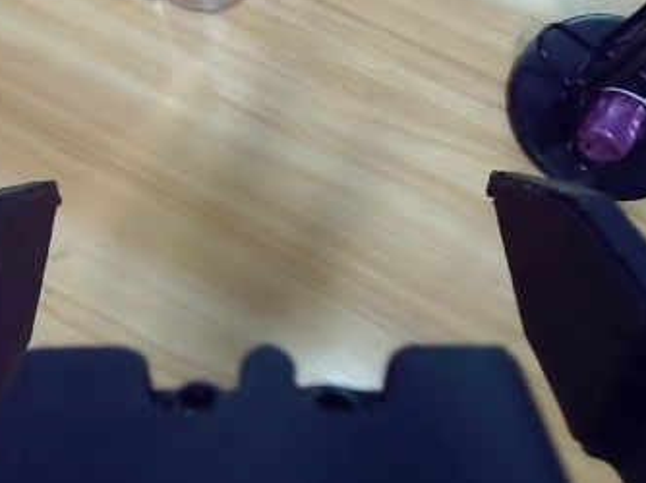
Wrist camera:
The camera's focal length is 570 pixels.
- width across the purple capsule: 3.2 cm
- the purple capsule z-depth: 28.5 cm
